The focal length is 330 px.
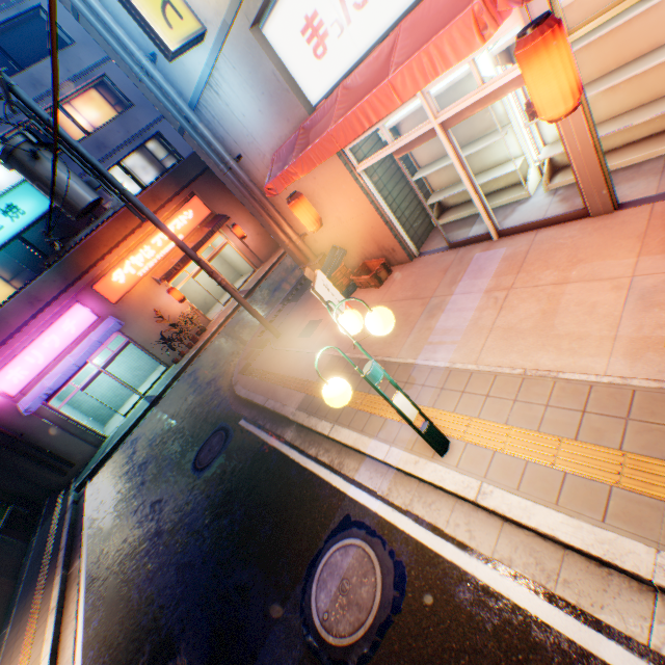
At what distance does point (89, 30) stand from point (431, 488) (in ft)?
39.6

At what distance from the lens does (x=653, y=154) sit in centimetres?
517

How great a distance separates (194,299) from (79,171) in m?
8.47

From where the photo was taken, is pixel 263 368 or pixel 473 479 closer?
pixel 473 479

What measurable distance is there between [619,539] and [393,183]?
7265 millimetres

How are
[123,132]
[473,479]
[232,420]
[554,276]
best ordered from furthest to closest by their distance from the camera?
[123,132] > [232,420] > [554,276] > [473,479]

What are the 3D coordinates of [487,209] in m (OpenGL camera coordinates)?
(2.89, 2.29, -6.18)

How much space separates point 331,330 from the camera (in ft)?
27.4

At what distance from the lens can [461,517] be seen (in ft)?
12.0

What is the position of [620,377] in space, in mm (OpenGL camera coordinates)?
(2950, -463, -3402)

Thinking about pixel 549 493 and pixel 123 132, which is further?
pixel 123 132

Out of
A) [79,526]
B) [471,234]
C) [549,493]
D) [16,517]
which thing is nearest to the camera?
[549,493]

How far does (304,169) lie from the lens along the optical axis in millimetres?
6203

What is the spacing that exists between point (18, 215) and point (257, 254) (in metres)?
10.6

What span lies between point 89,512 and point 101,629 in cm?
612

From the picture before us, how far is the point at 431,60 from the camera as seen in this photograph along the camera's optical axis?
3771 millimetres

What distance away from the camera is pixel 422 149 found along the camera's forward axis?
7.70m

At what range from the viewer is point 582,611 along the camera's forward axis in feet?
8.68

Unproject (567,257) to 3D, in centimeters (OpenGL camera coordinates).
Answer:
(351, 112, -496)

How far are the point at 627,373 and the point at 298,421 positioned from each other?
5.06 metres

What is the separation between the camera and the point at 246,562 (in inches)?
207

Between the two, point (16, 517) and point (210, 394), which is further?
point (16, 517)

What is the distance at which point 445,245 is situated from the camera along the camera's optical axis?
24.8ft
